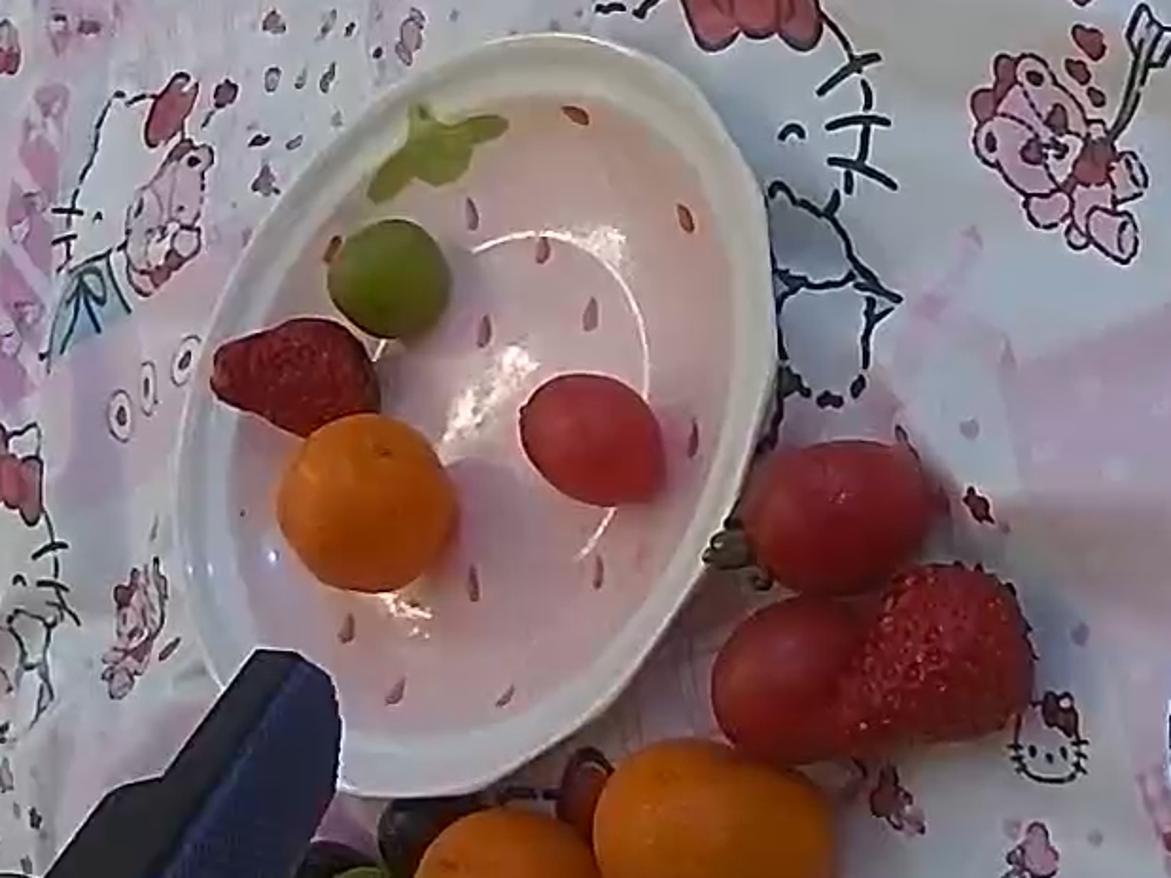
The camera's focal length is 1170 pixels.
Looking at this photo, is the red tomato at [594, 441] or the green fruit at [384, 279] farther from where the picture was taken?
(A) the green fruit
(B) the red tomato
A

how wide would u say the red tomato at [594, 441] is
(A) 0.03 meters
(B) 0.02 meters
A

